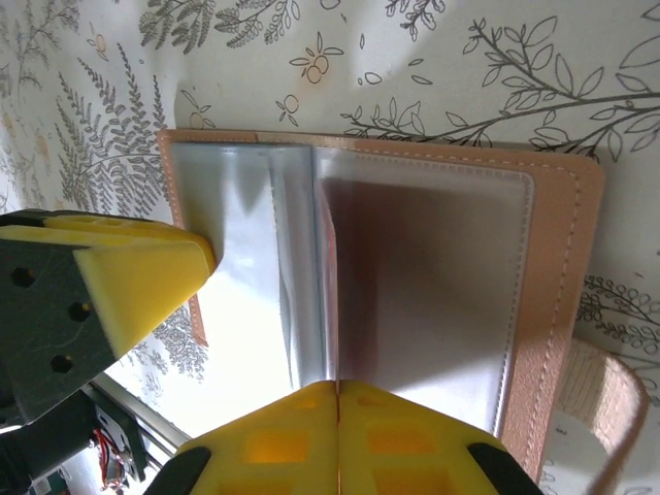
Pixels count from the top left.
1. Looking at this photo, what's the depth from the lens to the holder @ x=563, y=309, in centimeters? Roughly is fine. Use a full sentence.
The z-distance from the camera to the holder @ x=563, y=309 is 9 centimeters.
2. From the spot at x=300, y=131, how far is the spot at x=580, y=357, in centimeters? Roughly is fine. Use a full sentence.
Going straight from the spot at x=300, y=131 to the spot at x=580, y=357 covers 10 centimeters.
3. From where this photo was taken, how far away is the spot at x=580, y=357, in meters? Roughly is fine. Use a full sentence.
The spot at x=580, y=357 appears at a camera distance of 0.10 meters.
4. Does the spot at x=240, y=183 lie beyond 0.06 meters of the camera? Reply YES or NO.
YES
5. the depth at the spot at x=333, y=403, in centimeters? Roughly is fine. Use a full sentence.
Measured from the camera, the spot at x=333, y=403 is 8 centimeters away.
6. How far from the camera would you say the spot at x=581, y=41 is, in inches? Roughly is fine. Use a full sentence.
The depth of the spot at x=581, y=41 is 3 inches.
